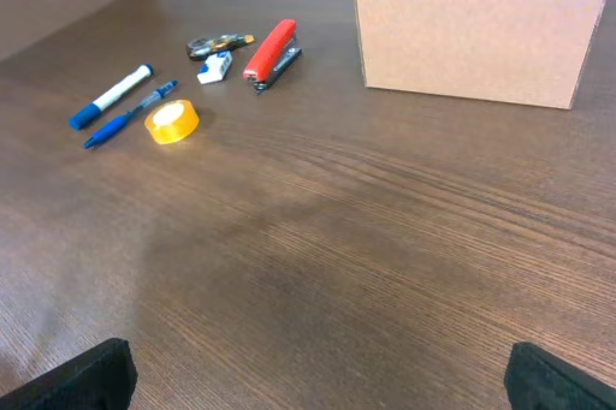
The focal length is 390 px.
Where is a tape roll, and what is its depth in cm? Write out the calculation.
Location: (173, 119)
Opposite edges: (150, 133), (194, 110)
Size in the image = sqrt((194 - 150)^2 + (133 - 110)^2) = 50 px
Physical size: about 5.3 cm
Distance = focal length * physical size / size in the image = 390 * 5.3 / 50 = 41.3 cm
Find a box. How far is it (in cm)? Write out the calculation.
Location: (495, 49)
Opposite edges: (362, 54), (585, 54)
Size in the image = 585 - 362 = 223 px
Physical size: about 18.7 cm
Distance = focal length * physical size / size in the image = 390 * 18.7 / 223 = 32.7 cm
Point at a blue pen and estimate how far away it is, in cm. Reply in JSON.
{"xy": [117, 124], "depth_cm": 46.5}
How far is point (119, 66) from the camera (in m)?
0.612
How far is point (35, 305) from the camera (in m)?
0.306
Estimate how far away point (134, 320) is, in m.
0.277
